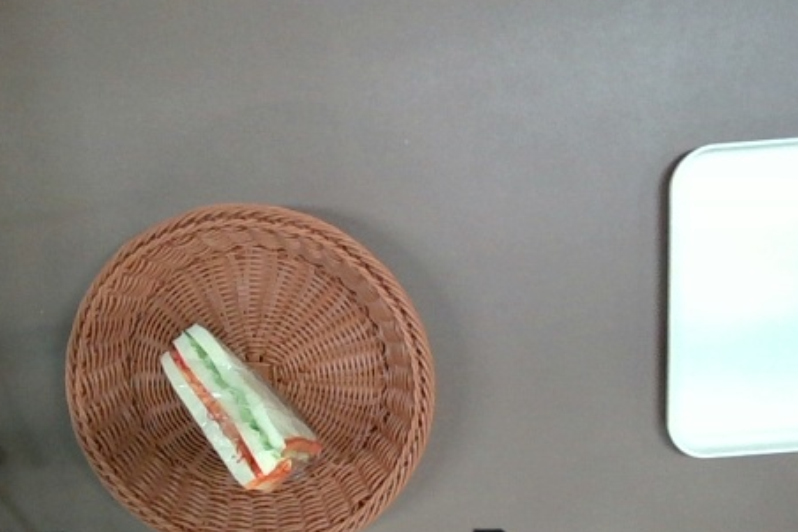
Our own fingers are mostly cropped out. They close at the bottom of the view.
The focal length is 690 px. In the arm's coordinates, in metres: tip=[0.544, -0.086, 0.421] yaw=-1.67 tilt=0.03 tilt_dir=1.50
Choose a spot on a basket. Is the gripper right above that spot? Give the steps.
Basket: pixel (357, 303)
Where the gripper would land: (358, 293)
Error right in the picture ≈ -0.001 m
Error up in the picture ≈ -0.009 m
Picture right, in the arm's axes = (cos(yaw), sin(yaw)) = (cos(-1.67), sin(-1.67)) = (-0.099, -0.995)
Picture up, in the arm's axes = (-sin(yaw), cos(yaw)) = (0.995, -0.099)
Move = error right × picture right + error up × picture up = -0.001 × (-0.099, -0.995) + (-0.009) × (0.995, -0.099) = (-0.009, 0.002) m
Target = tip + move = (0.544, -0.086) + (-0.009, 0.002) = (0.535, -0.084) m
Length of the move = √((-0.009)² + 0.002²) = 0.009 m
Lined up (within 0.02 m)? 0.009 < 0.02, so yes
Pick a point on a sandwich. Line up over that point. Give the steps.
Sandwich: pixel (235, 407)
Where the gripper would land: (358, 293)
Error right in the picture ≈ -0.089 m
Error up in the picture ≈ -0.074 m
Picture right, in the arm's axes = (cos(yaw), sin(yaw)) = (cos(-1.67), sin(-1.67)) = (-0.099, -0.995)
Picture up, in the arm's axes = (-sin(yaw), cos(yaw)) = (0.995, -0.099)
Move = error right × picture right + error up × picture up = -0.089 × (-0.099, -0.995) + (-0.074) × (0.995, -0.099) = (-0.065, 0.096) m
Target = tip + move = (0.544, -0.086) + (-0.065, 0.096) = (0.479, 0.010) m
Length of the move = √((-0.065)² + 0.096²) = 0.116 m
Lined up already (within 0.02 m)? 0.116 ≥ 0.02, so no
